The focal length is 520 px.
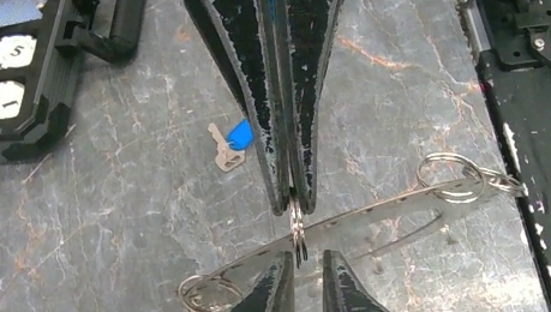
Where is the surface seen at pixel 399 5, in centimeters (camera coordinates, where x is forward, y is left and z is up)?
(50.3, -11.9, 14.4)

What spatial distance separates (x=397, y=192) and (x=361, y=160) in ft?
0.136

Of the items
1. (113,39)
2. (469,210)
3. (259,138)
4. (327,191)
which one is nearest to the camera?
(259,138)

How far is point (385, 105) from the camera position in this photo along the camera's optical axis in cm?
45.1

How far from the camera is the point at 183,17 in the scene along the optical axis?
21.36 inches

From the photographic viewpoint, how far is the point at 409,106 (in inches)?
17.56

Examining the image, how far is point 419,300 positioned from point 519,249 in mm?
85

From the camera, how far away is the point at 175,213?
434 millimetres

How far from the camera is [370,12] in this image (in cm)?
50.5

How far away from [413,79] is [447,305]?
20.1 centimetres

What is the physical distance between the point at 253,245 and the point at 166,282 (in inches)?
2.90

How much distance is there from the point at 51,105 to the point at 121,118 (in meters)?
0.061

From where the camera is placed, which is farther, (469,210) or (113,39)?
(113,39)

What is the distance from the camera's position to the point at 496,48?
1.477ft

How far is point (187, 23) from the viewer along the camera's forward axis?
1.764 feet

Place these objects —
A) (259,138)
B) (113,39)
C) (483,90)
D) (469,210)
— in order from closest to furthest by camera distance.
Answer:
(259,138) < (469,210) < (483,90) < (113,39)

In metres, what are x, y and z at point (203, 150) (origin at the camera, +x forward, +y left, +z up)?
(0.459, 0.062, 0.004)

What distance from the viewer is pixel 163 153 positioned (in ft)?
1.527

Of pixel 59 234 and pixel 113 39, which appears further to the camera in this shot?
pixel 113 39

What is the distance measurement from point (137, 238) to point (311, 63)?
34.0cm

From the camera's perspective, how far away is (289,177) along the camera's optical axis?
0.139m

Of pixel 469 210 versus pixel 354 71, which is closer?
pixel 469 210

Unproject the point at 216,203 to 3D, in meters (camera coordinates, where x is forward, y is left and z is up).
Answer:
(0.432, 0.048, -0.040)
